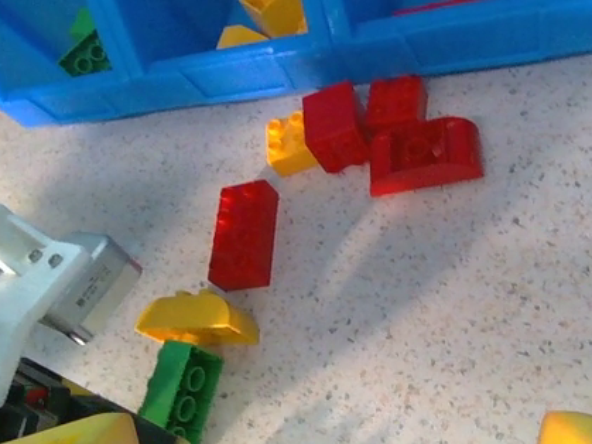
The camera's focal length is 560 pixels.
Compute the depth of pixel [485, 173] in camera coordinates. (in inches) 12 in
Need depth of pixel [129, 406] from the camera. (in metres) 0.33 m
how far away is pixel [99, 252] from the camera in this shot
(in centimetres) 24 cm
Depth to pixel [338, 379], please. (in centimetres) 28 cm
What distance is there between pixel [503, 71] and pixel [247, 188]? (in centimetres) 17 cm
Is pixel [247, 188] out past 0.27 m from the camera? yes
